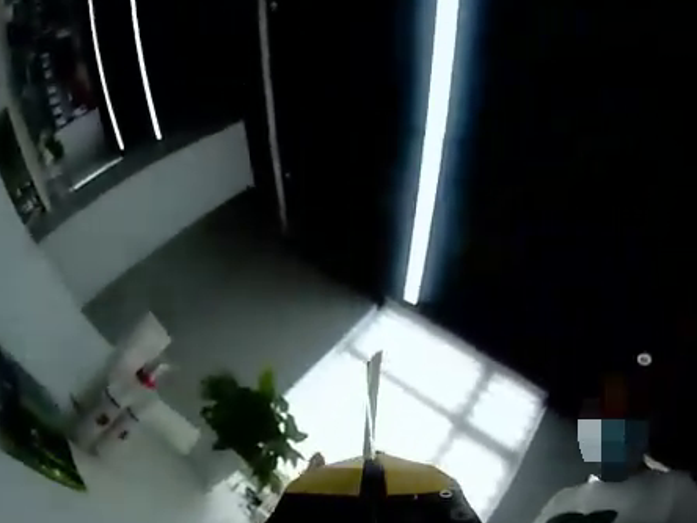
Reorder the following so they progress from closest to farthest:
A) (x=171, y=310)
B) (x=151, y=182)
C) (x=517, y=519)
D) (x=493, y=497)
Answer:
(x=517, y=519)
(x=493, y=497)
(x=151, y=182)
(x=171, y=310)

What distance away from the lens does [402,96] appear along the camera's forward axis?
80.22 inches

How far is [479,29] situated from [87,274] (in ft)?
10.43

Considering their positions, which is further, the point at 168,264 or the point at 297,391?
the point at 168,264

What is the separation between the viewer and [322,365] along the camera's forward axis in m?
2.46

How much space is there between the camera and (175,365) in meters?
2.25

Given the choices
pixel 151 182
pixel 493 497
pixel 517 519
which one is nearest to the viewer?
pixel 517 519

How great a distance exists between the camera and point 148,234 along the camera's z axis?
2.44 m

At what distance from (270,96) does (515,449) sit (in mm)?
3599

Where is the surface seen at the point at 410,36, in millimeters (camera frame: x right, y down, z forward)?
(364, -1440, 1735)

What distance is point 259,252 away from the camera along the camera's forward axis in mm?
3144

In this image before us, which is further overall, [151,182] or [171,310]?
[171,310]

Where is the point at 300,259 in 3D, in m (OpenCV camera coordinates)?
(-0.456, -0.018, 3.158)

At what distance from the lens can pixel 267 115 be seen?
2.77 m

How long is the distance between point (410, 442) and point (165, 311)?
2262 millimetres

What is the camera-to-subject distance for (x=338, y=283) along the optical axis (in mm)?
3021

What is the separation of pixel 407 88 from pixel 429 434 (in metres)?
2.43

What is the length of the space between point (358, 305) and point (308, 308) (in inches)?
17.28

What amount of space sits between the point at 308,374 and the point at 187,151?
205.8cm

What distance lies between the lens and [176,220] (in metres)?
2.63

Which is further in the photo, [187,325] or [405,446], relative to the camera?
[187,325]

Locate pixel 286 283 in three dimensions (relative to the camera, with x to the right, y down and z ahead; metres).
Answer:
(-0.555, 0.191, 2.943)

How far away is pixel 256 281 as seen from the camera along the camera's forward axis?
2.90 metres
